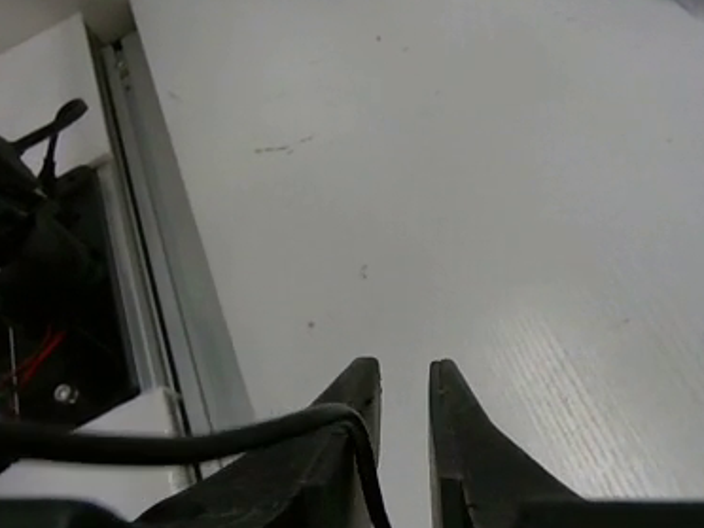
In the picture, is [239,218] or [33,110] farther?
[33,110]

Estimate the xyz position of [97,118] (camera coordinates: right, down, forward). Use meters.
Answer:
(-0.185, -0.106, 0.567)

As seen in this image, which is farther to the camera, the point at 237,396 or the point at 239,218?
the point at 239,218

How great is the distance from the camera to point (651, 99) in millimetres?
400

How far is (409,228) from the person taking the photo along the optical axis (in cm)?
41.6

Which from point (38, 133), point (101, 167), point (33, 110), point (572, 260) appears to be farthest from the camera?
point (33, 110)

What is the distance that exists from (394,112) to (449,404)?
37.4cm

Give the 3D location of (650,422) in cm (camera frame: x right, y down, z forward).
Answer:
(12.9, 6.9, 30.9)

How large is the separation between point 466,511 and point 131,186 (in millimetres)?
504

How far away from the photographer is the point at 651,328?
1.086 feet

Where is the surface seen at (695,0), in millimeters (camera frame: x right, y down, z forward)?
(205, -158, 427)

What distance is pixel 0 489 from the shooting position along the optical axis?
419 millimetres

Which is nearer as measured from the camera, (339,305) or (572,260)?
(572,260)

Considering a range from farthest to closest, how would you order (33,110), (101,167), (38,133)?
(33,110)
(101,167)
(38,133)

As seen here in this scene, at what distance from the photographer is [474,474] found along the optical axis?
0.086 metres

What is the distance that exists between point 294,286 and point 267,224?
0.173ft

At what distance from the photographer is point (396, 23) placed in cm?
51.5

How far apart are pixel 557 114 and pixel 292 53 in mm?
208

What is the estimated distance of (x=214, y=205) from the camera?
1.588 ft

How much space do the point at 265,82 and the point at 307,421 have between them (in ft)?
1.488

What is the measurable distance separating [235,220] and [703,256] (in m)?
0.272

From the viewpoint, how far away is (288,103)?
0.510 meters

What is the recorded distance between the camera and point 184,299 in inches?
18.09
